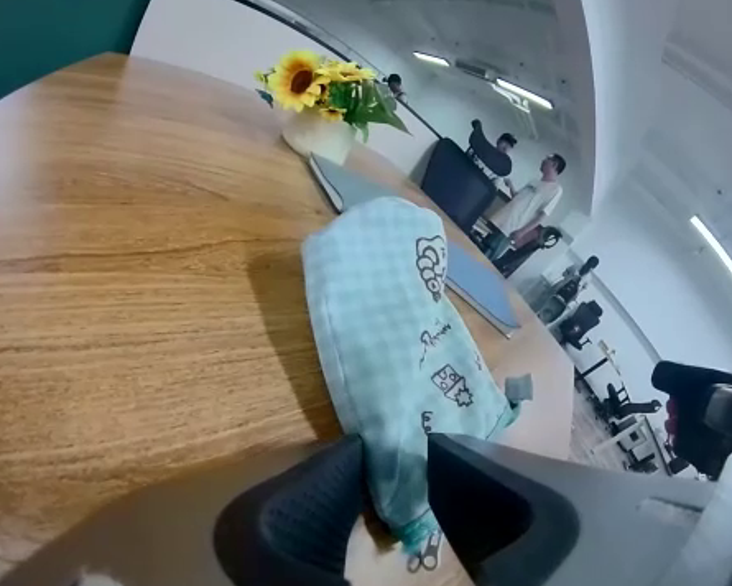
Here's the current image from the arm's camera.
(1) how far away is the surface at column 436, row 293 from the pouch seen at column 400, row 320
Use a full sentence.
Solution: Measured point to point, the pouch seen at column 400, row 320 and the surface at column 436, row 293 are 1.3 inches apart.
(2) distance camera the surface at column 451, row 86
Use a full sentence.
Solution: In this image, the depth of the surface at column 451, row 86 is roughly 159.0 inches.
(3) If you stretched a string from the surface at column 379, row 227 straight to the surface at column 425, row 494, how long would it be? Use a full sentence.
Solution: The 3D distance between the surface at column 379, row 227 and the surface at column 425, row 494 comes to 5.4 inches.
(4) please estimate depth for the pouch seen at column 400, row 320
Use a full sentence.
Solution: The pouch seen at column 400, row 320 lies at roughly 4.8 inches from the camera.
